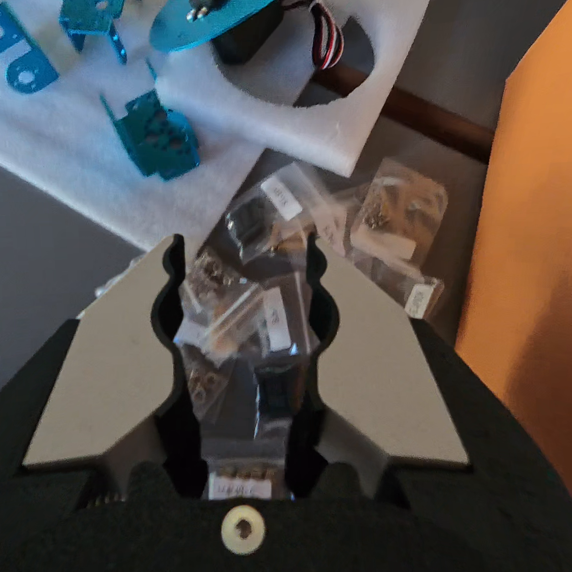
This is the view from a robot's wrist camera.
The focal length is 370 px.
1. Distance from the point at (413,2) to the point at (469,133) (meters)? Just the number.
0.079
2. Find the distance between the point at (408,280) and the point at (394,69). Give it in meters. Just the number.
0.113
3. Need depth of the point at (220,392) from the camera. Give it in meters. Just the number.
0.180
4. Guess how far the point at (469,133) is from the lens. Give it in meters. Just the number.
0.215
5. Estimate how far from the lens the point at (131,14) is. Give it in meters. Just the number.
0.222
6. What's the depth to the point at (413,2) (meters)? Just the number.
0.208
